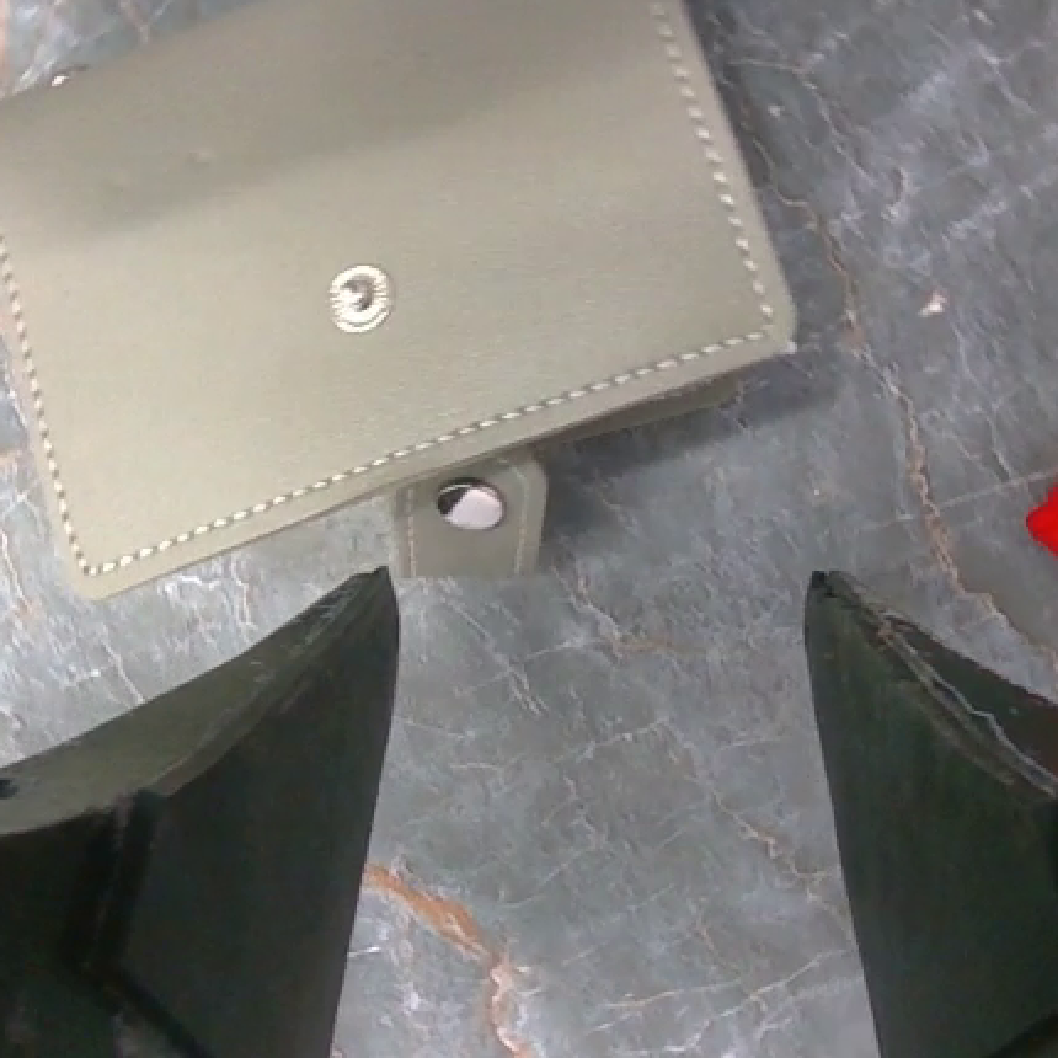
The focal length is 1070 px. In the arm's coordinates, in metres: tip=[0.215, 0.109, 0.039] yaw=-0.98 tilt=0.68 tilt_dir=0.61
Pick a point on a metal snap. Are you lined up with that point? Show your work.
Metal snap: at (473, 503)
Going straight down, the gripper lands at: (603, 528)
Gap right in the picture ≈ -0.017 m
Gap up in the picture ≈ 0.012 m
Picture right, in the arm's axes = (cos(yaw), sin(yaw)) = (cos(-0.98), sin(-0.98)) = (0.557, -0.830)
Picture up, in the arm's axes = (-sin(yaw), cos(yaw)) = (0.830, 0.557)
Move = gap right × picture right + gap up × picture up = -0.017 × (0.557, -0.830) + 0.012 × (0.830, 0.557) = (0.000, 0.021) m
Goal = tip + move = (0.215, 0.109) + (0.000, 0.021) = (0.215, 0.130) m
Distance to move = √(0.000² + 0.021²) = 0.021 m
Lined up (within 0.02 m)? 0.021 ≥ 0.02, so no
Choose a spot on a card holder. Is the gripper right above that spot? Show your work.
Card holder: at (380, 232)
Going straight down, the gripper lands at: (603, 528)
Gap right in the picture ≈ -0.028 m
Gap up in the picture ≈ 0.049 m
Picture right, in the arm's axes = (cos(yaw), sin(yaw)) = (cos(-0.98), sin(-0.98)) = (0.557, -0.830)
Picture up, in the arm's axes = (-sin(yaw), cos(yaw)) = (0.830, 0.557)
Move = gap right × picture right + gap up × picture up = -0.028 × (0.557, -0.830) + 0.049 × (0.830, 0.557) = (0.025, 0.051) m
Goal = tip + move = (0.215, 0.109) + (0.025, 0.051) = (0.240, 0.160) m
Distance to move = √(0.025² + 0.051²) = 0.057 m
Lined up (within 0.02 m)? 0.057 ≥ 0.02, so no
